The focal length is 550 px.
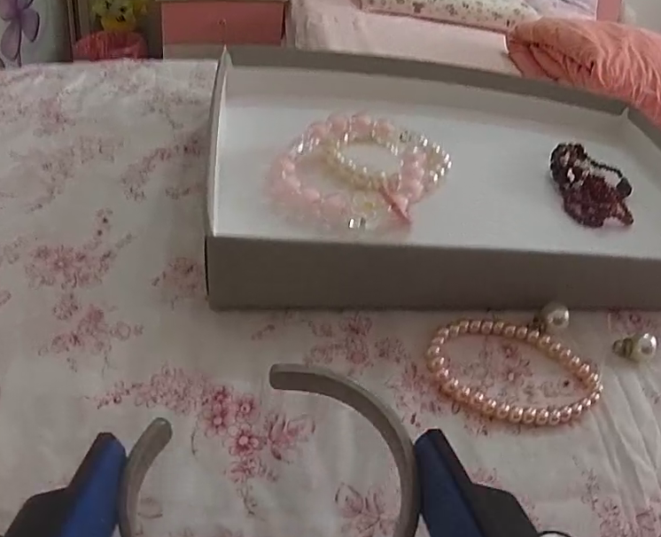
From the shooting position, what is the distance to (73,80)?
1.185ft

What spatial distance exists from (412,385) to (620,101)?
342 mm

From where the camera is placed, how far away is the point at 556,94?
15.03 inches

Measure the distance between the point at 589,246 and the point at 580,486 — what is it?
147mm

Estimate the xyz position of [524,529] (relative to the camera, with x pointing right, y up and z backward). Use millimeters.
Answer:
(34, -43, -81)

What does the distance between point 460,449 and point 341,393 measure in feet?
0.210

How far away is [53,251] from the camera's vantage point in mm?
218

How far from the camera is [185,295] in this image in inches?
8.17

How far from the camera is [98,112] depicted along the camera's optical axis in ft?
1.054

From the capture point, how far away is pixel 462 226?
0.872 ft

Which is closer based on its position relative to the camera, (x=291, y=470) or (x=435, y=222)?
(x=291, y=470)

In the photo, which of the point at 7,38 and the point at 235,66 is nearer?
the point at 235,66

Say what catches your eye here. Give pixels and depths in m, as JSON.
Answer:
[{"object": "grey tray", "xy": [496, 280], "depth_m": 0.209}, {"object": "pink nightstand", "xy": [221, 23], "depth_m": 1.751}]

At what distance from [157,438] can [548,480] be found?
0.128 m

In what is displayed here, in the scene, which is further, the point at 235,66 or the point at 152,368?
the point at 235,66

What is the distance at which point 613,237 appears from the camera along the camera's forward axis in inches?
11.11

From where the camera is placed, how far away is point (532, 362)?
0.206 metres

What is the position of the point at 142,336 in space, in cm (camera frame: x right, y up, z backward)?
(-6.8, -2.4, -18.9)
